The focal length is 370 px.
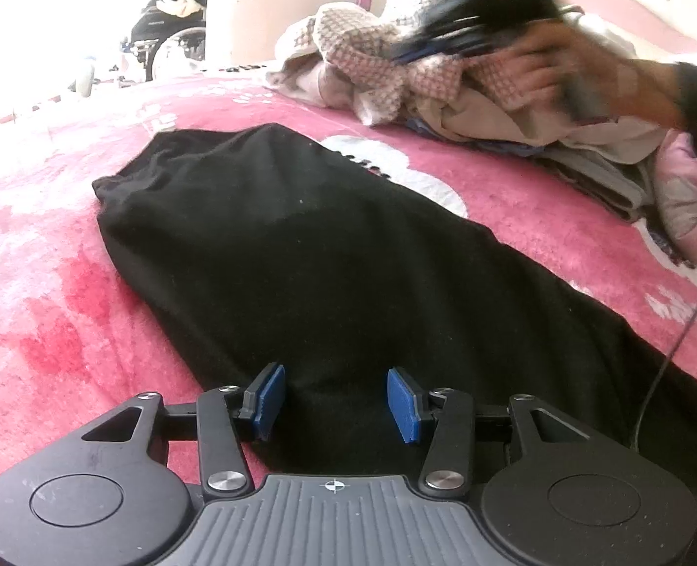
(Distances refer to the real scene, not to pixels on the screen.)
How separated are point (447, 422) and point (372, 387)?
67mm

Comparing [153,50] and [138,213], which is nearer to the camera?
[138,213]

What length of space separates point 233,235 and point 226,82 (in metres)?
0.484

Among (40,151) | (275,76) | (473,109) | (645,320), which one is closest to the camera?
(645,320)

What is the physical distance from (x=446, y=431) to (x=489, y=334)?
111 mm

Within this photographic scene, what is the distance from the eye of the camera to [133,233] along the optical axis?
0.204 m

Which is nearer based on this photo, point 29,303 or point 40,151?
point 29,303

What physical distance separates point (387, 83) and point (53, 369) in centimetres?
50.9

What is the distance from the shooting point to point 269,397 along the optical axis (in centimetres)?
11.0

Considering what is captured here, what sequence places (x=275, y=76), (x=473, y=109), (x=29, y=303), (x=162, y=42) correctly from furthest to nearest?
(x=162, y=42), (x=275, y=76), (x=473, y=109), (x=29, y=303)

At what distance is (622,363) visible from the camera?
6.90 inches

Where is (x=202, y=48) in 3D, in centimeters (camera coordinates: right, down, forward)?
(-76.1, -125.1, 155.3)

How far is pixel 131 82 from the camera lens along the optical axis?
160.5 cm

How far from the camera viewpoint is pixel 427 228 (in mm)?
226

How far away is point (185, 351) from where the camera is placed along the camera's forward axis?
0.161 m

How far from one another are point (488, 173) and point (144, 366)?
39.8 centimetres

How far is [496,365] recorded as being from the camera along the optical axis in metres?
0.166

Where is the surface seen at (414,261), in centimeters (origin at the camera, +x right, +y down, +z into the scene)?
(3.8, -1.3, 20.9)

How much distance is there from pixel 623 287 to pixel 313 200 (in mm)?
278

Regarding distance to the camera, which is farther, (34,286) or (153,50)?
(153,50)

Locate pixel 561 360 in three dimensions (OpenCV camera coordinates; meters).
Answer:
(0.116, 0.041, 0.172)

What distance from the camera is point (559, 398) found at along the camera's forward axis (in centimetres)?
15.7

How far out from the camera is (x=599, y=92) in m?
0.246
